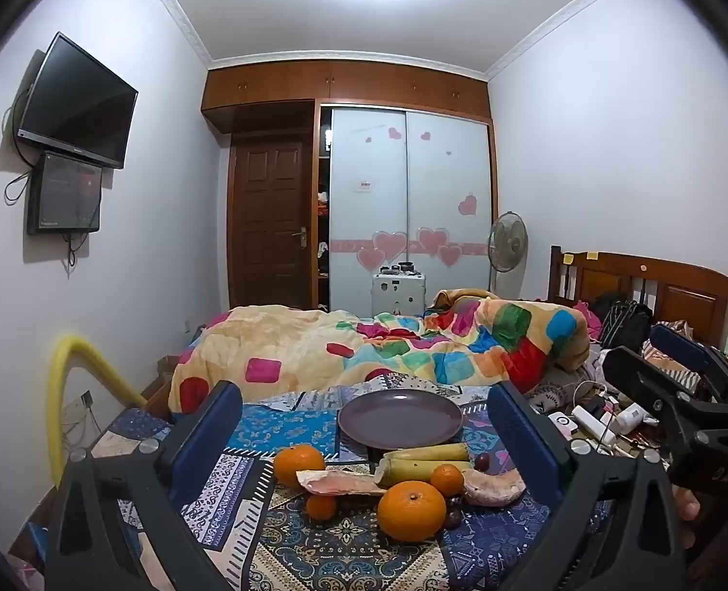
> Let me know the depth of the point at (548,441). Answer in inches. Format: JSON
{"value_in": 2.8}
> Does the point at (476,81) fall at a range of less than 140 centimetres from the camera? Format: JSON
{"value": false}
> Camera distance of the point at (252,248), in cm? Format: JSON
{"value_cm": 271.3}
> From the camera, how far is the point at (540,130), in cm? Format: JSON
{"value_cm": 157.0}
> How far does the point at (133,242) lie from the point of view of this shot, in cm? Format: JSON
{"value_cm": 124.9}
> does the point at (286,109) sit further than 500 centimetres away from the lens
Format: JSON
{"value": false}
